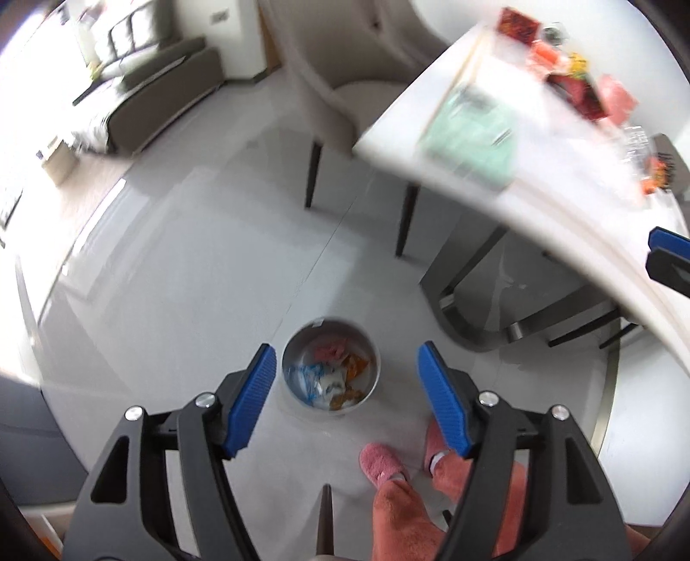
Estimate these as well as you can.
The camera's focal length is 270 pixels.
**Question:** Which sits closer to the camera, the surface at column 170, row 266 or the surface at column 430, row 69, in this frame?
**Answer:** the surface at column 430, row 69

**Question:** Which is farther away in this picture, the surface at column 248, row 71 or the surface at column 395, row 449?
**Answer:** the surface at column 248, row 71

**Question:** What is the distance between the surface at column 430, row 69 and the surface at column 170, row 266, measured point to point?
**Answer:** 112.5 cm

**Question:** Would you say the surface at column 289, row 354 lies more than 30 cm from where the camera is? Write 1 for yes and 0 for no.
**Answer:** 1

